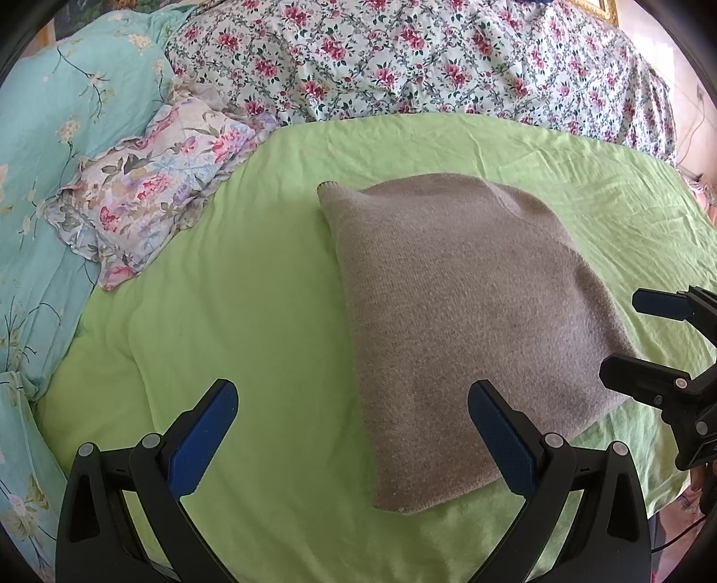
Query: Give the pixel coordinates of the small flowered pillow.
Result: column 148, row 197
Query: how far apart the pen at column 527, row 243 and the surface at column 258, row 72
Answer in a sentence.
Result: I can't answer that: there isn't a pen in the photo.
